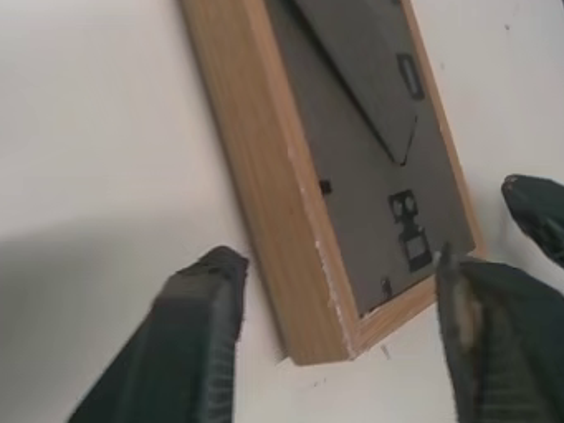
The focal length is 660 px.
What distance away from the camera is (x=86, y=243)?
5.83 inches

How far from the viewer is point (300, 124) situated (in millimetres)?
181

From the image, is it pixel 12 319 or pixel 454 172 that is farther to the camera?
pixel 454 172

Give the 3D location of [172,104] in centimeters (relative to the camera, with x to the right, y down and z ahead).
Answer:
(-3.1, -3.0, 18.5)

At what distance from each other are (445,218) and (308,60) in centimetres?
8.8

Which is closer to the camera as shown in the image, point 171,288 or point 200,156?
point 171,288

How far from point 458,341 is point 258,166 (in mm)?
103

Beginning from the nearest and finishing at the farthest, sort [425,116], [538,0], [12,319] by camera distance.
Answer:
[12,319] < [425,116] < [538,0]

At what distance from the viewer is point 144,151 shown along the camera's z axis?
6.77 inches

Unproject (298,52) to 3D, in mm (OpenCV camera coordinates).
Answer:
(5, -46, 189)

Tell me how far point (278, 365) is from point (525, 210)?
0.168 metres

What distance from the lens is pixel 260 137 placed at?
179mm

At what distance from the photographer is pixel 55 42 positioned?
156mm

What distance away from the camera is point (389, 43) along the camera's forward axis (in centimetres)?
24.3

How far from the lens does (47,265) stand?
0.137m

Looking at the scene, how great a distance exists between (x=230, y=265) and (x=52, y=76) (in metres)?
0.081

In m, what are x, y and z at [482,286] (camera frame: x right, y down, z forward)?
(0.026, 0.010, 0.085)

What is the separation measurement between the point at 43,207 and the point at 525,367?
10.6 centimetres

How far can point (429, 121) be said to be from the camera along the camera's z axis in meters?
0.254

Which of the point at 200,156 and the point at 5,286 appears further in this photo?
the point at 200,156

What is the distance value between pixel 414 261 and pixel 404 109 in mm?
57

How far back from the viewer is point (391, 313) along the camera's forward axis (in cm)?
19.6

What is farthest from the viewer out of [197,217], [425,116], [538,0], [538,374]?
[538,0]
